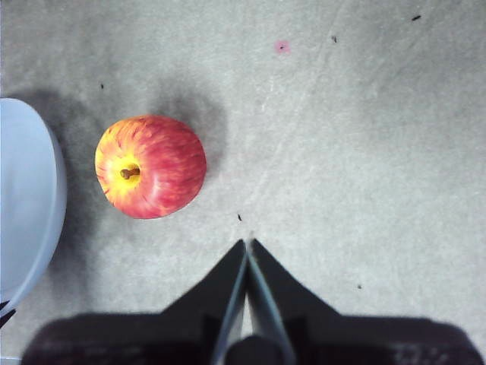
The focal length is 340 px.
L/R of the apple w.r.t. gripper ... left
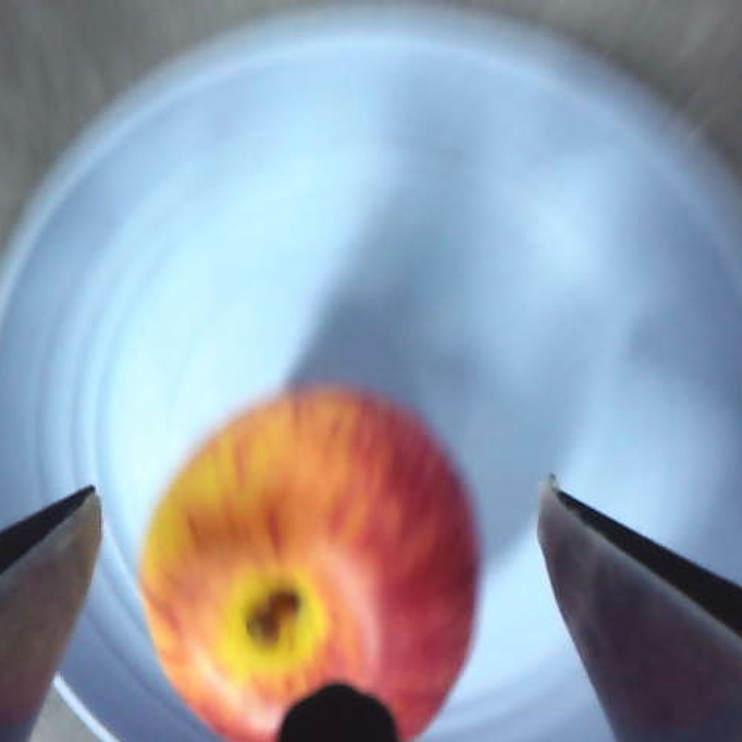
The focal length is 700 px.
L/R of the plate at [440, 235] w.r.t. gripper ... right
